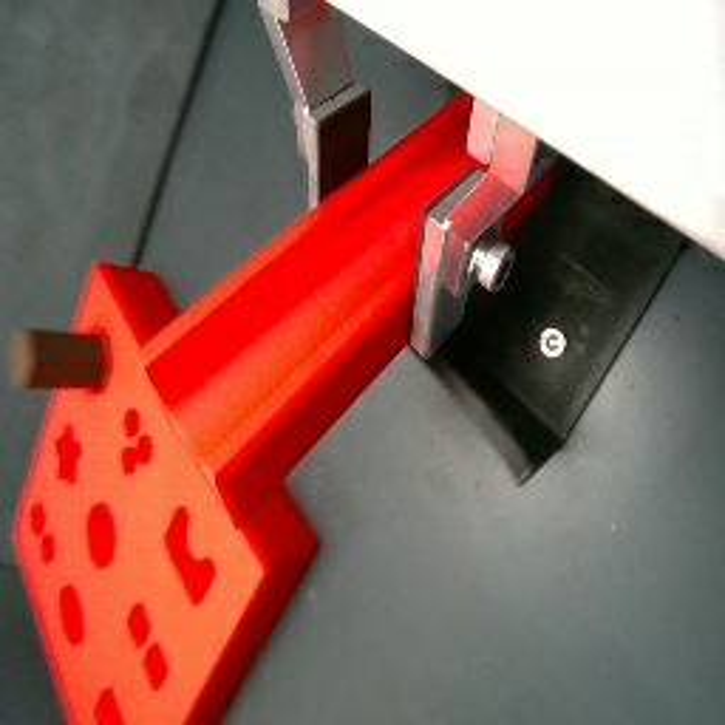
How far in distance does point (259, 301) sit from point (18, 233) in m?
0.346

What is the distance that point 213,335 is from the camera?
0.400ft

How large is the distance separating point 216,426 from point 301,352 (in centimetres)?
2.8

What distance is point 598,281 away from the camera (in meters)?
0.191

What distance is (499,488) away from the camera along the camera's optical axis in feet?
0.720

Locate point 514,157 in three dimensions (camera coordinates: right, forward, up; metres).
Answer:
(0.039, 0.108, 0.038)

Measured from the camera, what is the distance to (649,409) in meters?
0.186

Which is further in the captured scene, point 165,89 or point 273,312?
point 165,89

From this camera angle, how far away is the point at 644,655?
18.6cm

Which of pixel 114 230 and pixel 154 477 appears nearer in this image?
pixel 154 477

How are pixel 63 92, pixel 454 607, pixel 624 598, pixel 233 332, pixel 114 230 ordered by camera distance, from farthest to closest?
pixel 114 230
pixel 63 92
pixel 454 607
pixel 624 598
pixel 233 332

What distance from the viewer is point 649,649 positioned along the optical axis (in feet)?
0.606

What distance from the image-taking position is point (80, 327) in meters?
0.343

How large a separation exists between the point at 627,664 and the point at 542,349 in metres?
0.107

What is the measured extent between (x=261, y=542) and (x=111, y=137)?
0.271 m

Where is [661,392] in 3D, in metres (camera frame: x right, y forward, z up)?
(0.129, 0.184, -0.008)

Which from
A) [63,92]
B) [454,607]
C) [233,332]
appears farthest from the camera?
[63,92]

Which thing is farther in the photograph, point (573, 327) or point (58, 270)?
point (58, 270)

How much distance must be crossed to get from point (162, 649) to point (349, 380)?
0.766 feet

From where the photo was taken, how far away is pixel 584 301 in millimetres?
194

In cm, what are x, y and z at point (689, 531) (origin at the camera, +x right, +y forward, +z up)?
(13.6, 17.8, -5.0)

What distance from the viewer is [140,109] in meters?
0.344

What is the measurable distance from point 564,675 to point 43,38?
445mm
